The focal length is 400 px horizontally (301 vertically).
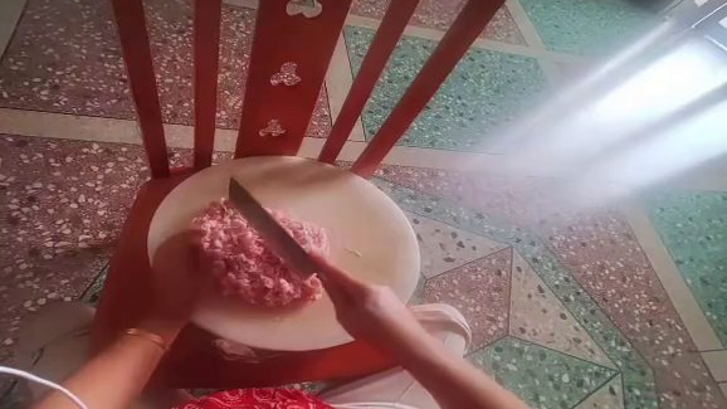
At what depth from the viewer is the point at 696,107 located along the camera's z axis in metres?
2.58

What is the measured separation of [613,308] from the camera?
4.481 ft

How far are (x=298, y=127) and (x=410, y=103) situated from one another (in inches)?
6.32

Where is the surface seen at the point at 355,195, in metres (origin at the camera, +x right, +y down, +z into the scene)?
(-0.014, -0.018, 0.620)

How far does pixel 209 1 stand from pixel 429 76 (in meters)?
0.28

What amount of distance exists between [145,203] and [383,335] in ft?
1.33

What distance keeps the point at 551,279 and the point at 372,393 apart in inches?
38.52

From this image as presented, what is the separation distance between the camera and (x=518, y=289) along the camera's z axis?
1246 millimetres

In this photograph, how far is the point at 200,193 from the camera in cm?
52.4

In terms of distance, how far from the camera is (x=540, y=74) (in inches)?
81.79

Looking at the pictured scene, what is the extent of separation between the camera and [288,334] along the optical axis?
1.525 ft

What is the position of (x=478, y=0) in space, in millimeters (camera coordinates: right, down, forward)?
(117, -284, 476)

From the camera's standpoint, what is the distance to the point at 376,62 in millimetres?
523

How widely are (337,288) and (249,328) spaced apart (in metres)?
0.18

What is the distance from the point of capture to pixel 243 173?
1.899ft

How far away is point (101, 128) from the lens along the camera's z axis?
102.4 cm

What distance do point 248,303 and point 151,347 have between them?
13.4 centimetres

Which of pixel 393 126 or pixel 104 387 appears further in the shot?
pixel 393 126

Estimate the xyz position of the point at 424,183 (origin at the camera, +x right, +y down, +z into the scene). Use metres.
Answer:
(0.189, -0.087, 1.352)
